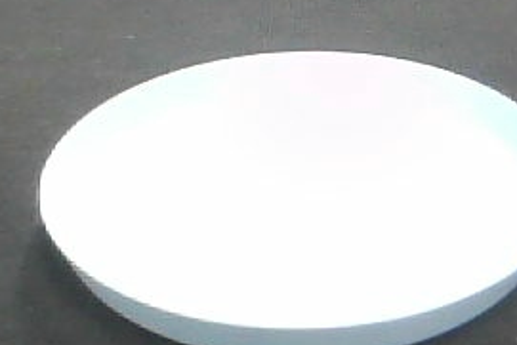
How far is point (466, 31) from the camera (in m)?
0.510
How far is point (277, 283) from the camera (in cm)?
29.9
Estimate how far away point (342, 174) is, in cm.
35.7
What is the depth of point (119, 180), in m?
0.359
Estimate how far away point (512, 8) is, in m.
0.529
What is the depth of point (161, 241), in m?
0.320
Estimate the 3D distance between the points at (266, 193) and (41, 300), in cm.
8.7
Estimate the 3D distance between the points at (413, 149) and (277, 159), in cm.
5.5
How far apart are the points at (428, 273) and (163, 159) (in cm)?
12.4
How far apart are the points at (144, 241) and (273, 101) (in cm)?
11.3
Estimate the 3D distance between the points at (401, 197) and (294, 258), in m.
0.053
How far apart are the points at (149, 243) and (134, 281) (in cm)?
1.8
